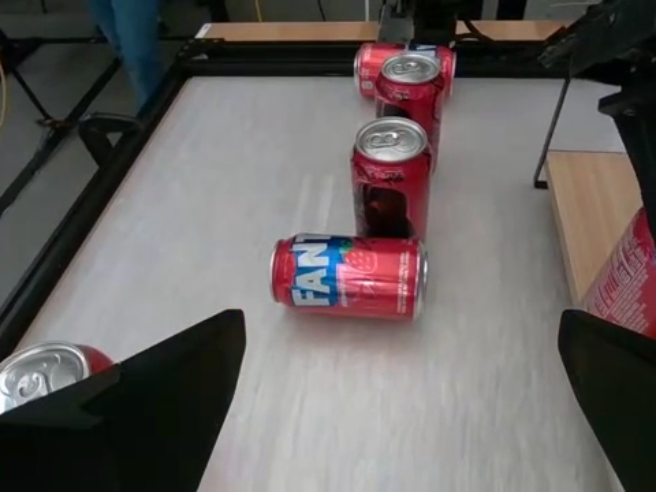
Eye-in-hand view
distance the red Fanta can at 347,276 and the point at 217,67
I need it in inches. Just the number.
18.1
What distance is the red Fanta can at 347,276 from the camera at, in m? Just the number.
0.336
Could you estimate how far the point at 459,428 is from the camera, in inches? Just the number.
12.3
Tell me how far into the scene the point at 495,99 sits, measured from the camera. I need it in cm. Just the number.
55.9
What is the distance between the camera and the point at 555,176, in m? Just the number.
0.401
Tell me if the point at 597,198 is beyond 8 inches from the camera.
yes
